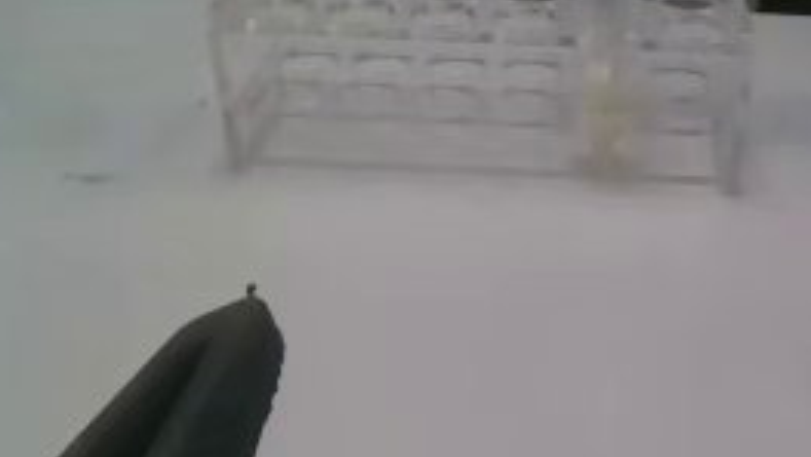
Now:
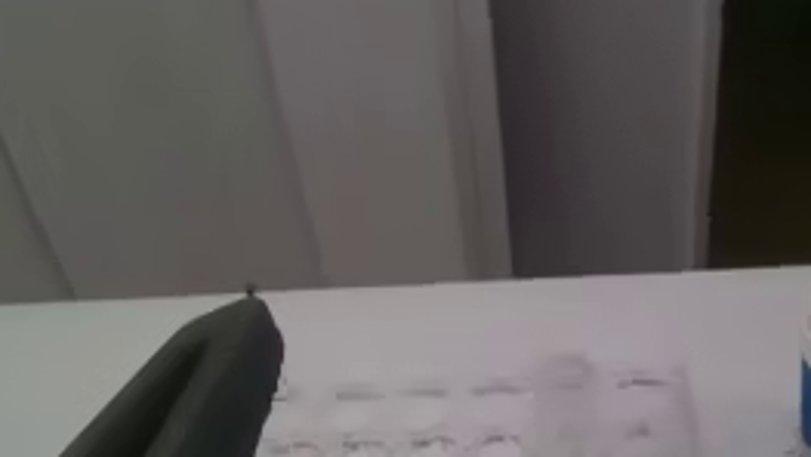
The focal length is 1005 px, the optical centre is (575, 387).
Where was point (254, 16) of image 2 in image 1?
out of view
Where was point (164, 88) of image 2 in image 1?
out of view
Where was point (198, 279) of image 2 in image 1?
hidden
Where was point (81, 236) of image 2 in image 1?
hidden
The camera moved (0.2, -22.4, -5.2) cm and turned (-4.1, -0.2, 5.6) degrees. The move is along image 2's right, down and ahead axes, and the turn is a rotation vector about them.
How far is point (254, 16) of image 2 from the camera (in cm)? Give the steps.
Same point in image 1: out of view, so can't triangulate
Estimated depth ≈ 125.0 cm
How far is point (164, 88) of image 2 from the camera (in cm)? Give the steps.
Same point in image 1: out of view, so can't triangulate
Estimated depth ≈ 133.1 cm
